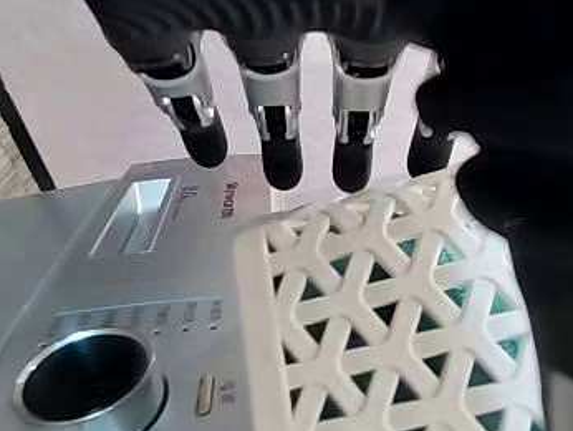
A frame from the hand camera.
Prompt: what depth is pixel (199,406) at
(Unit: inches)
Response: Approximately 8.7 inches.

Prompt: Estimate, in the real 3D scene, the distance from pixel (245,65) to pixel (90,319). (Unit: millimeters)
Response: Estimated: 187 millimeters.

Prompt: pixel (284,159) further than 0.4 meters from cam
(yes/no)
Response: No

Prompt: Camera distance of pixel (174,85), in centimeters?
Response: Looks like 15.0 centimeters.

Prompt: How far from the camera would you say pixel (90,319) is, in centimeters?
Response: Somewhere near 28.3 centimeters.

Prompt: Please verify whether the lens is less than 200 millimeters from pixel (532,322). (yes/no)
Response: Yes

